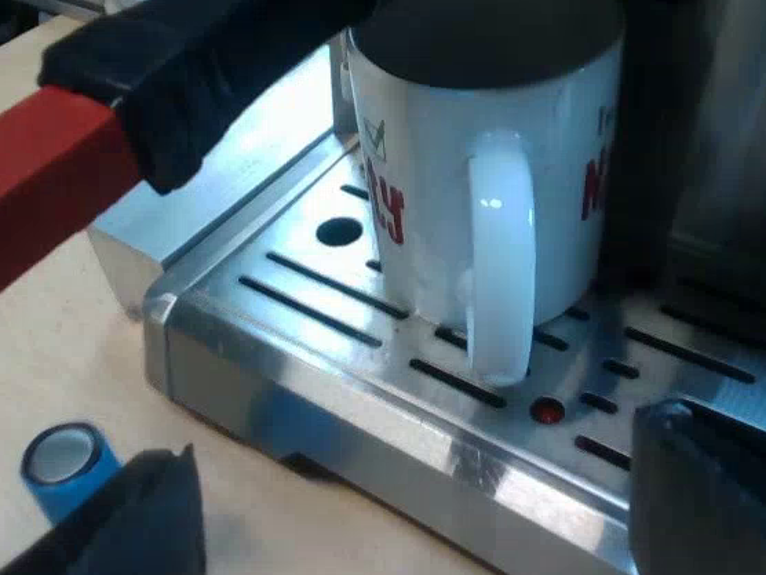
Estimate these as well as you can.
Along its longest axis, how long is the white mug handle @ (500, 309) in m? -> 0.070 m
